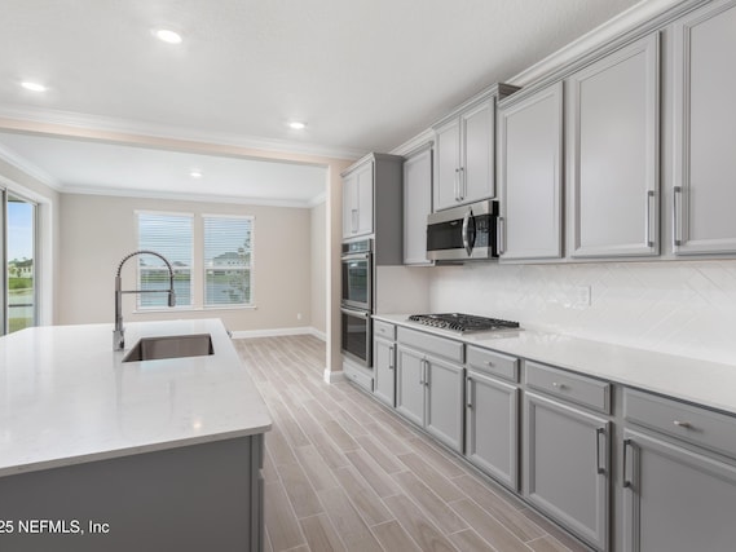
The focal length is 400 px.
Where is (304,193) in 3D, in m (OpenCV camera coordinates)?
(-1.11, -1.46, 7.19)

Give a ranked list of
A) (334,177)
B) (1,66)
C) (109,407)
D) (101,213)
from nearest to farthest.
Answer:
(109,407)
(1,66)
(334,177)
(101,213)

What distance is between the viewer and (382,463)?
2721 millimetres

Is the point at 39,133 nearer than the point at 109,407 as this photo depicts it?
No

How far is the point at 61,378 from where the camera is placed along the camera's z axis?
5.35ft

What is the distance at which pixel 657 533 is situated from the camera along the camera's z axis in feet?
4.91

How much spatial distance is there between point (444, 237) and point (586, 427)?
69.1 inches

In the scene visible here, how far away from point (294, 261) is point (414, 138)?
4539mm

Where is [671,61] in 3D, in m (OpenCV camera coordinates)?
(1.27, -0.90, 1.65)

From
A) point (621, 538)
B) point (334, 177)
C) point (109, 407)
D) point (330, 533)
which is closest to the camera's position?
point (109, 407)

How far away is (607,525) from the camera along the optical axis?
1.67 meters

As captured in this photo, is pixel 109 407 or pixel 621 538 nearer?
pixel 109 407

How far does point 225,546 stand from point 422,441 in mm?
2122

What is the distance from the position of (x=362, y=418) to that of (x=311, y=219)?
5.31 m

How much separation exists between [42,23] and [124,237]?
17.4ft

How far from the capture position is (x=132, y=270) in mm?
7082

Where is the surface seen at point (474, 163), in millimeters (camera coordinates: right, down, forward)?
(750, -792, 2821)

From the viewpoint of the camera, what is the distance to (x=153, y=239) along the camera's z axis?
23.7 feet

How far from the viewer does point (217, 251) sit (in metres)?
7.60

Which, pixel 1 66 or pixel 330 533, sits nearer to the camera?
pixel 330 533

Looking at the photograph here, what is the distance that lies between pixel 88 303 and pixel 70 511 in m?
6.98

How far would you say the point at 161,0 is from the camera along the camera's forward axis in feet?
6.79

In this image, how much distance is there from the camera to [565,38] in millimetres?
2316
